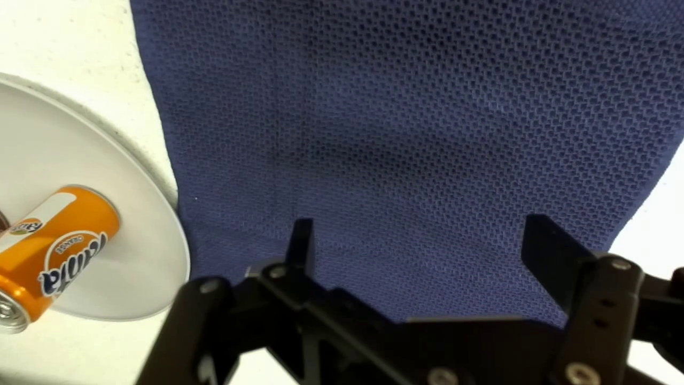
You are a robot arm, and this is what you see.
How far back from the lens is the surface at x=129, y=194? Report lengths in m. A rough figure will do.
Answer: ~0.32 m.
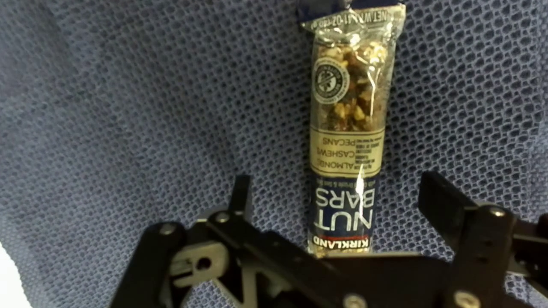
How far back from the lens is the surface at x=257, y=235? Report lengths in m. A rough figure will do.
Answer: ~0.10 m.
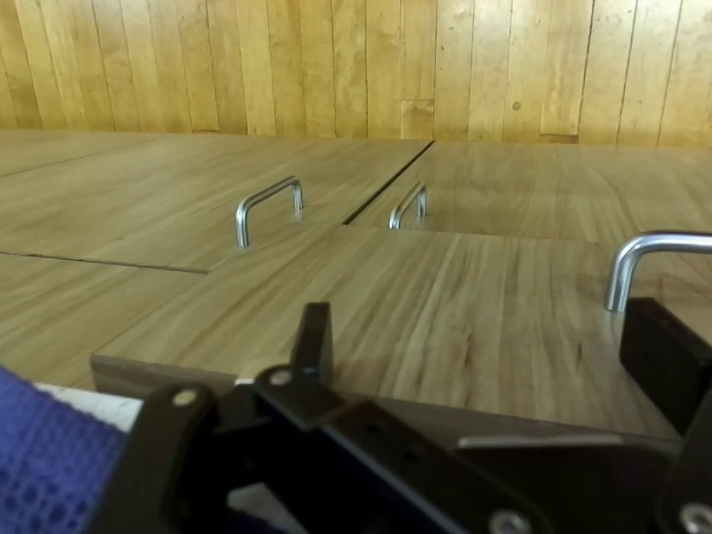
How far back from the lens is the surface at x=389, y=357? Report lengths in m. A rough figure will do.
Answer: ~0.17 m.
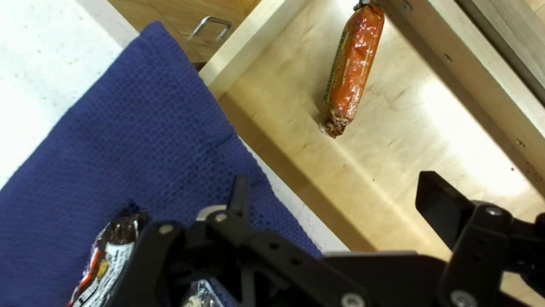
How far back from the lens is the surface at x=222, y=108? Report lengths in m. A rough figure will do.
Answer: ~0.35 m.
